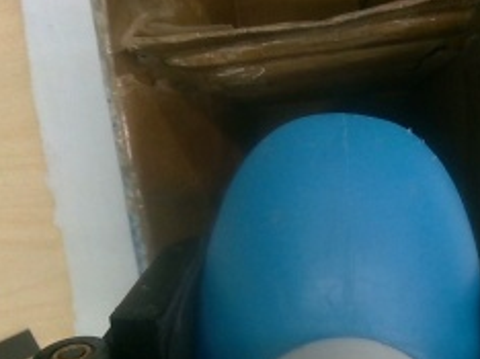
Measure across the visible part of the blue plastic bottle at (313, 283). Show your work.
Physical span ≈ 5.2 cm
Edges: (201, 304), (475, 253)
Span in pixels = √((475 − 201)² + (304 − 253)²) = 279 px
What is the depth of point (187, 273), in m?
0.086
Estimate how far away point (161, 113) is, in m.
0.130
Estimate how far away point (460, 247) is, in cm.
8.2
